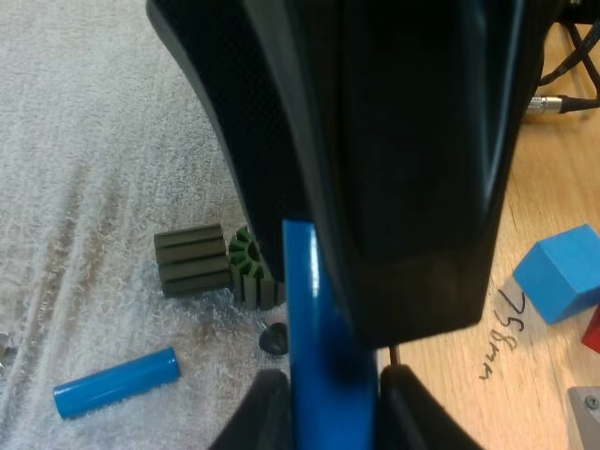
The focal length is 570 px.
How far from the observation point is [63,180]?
15.57 inches

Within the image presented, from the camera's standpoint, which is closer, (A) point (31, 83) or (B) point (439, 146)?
(B) point (439, 146)

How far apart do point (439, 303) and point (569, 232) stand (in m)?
0.305

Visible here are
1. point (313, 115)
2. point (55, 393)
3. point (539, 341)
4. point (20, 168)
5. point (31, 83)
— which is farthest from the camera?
point (31, 83)

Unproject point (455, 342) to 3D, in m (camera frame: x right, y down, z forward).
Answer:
(0.088, 0.066, 0.353)

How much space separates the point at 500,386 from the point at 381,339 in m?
0.279

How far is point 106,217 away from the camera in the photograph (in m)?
0.382

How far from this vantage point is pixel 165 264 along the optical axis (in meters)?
0.331

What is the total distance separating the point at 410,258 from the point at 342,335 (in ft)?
0.057

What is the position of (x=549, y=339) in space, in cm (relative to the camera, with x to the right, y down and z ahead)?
(14.9, 6.5, 35.9)

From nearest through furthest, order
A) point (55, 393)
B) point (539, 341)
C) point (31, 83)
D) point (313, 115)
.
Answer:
point (313, 115) → point (55, 393) → point (539, 341) → point (31, 83)

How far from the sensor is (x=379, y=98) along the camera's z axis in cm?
7.5

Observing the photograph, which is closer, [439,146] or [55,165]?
[439,146]

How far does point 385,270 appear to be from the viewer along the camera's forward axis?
3.36 inches

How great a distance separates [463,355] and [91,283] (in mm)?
232

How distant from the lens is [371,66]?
0.240 feet

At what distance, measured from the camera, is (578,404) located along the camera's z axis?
33.5cm

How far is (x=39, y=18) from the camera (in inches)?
19.06

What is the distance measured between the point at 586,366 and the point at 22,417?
32.6 centimetres

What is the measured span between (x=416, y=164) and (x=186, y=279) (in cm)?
27.2

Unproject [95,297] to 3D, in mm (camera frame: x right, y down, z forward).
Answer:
(-132, 38, 350)

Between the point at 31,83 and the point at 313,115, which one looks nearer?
the point at 313,115

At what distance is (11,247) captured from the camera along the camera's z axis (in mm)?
365
